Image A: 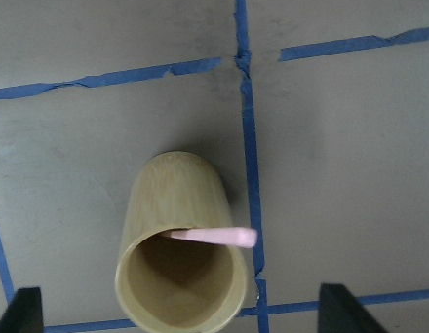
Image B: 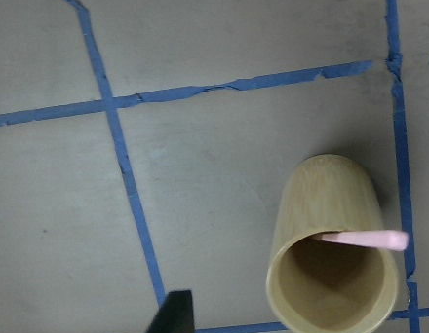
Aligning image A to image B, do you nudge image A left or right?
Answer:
right
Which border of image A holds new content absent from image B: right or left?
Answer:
right
